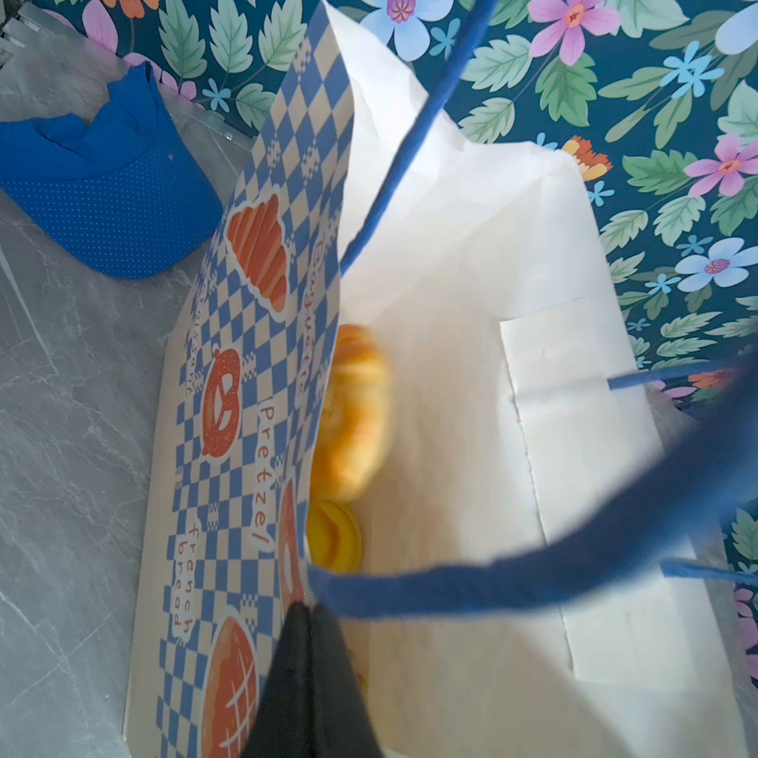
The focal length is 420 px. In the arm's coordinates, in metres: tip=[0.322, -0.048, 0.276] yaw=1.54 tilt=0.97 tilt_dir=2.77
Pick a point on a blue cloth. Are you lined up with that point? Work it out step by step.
Blue cloth: at (108, 182)
Where the gripper would land if it went straight down: (213, 608)
Offset right in the image ≈ -0.086 m
Offset up in the image ≈ 0.300 m
Image right, in the arm's axes = (cos(yaw), sin(yaw)) = (cos(1.54), sin(1.54)) = (0.031, 1.000)
Image up, in the arm's axes = (-sin(yaw), cos(yaw)) = (-1.000, 0.031)
Move = offset right × image right + offset up × image up = -0.086 × (0.031, 1.000) + 0.300 × (-1.000, 0.031) = (-0.303, -0.077) m
Goal = tip + move = (0.322, -0.048) + (-0.303, -0.077) = (0.019, -0.125) m
Length of the move = √((-0.303)² + (-0.077)²) = 0.313 m
Lined up (within 0.02 m)? 0.313 ≥ 0.02, so no
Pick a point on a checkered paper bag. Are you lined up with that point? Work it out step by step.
Checkered paper bag: at (475, 280)
Where the gripper would land if it went straight down: (213, 608)
Offset right in the image ≈ 0.116 m
Offset up in the image ≈ 0.151 m
Image right, in the arm's axes = (cos(yaw), sin(yaw)) = (cos(1.54), sin(1.54)) = (0.031, 1.000)
Image up, in the arm's axes = (-sin(yaw), cos(yaw)) = (-1.000, 0.031)
Move = offset right × image right + offset up × image up = 0.116 × (0.031, 1.000) + 0.151 × (-1.000, 0.031) = (-0.147, 0.121) m
Goal = tip + move = (0.322, -0.048) + (-0.147, 0.121) = (0.175, 0.073) m
Length of the move = √((-0.147)² + 0.121²) = 0.190 m
Lined up (within 0.02 m)? 0.190 ≥ 0.02, so no
